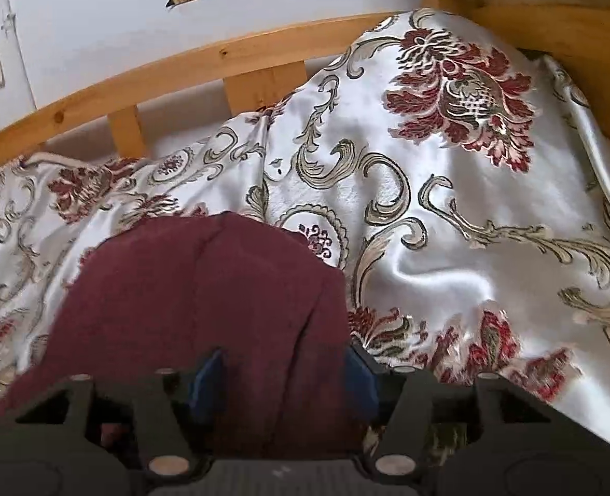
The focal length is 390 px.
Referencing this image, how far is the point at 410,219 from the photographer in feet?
0.82

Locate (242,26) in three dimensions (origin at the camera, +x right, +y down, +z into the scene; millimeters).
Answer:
(-92, -346, 522)

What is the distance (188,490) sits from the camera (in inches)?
1.86

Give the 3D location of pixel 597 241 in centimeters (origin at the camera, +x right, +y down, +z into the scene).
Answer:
(19.2, -0.6, 19.8)

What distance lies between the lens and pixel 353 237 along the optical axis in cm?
28.6

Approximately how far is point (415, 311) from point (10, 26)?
773 mm

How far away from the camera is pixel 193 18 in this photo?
508 millimetres

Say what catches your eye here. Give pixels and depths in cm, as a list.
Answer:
- wooden bed rail [175, 62]: 47.9 cm

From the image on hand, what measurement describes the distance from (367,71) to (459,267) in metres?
0.27

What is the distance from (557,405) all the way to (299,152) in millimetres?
320

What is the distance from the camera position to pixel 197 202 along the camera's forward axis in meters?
0.36

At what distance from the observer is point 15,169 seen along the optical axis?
0.48m

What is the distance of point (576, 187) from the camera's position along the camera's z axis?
0.24m

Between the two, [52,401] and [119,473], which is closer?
[119,473]

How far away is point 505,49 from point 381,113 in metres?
0.17

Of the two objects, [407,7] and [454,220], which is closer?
[454,220]

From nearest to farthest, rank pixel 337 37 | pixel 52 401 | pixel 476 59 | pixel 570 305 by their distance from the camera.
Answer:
pixel 52 401, pixel 570 305, pixel 476 59, pixel 337 37

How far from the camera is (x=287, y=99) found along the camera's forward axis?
450 millimetres
